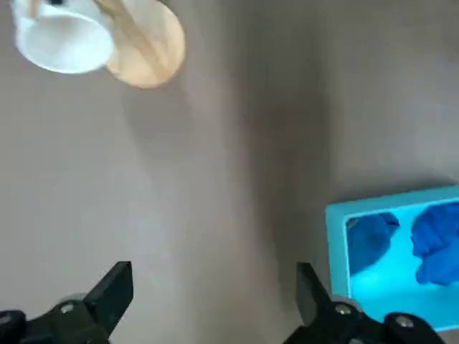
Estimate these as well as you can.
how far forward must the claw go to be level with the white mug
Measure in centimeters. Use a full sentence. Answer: The forward offset of the white mug from the gripper's fingertips along the approach axis is 18.6 cm.
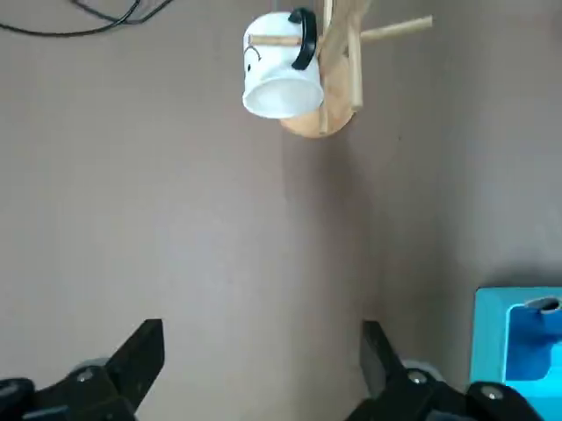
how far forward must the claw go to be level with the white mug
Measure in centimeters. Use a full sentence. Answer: The forward offset of the white mug from the gripper's fingertips along the approach axis is 23.5 cm.
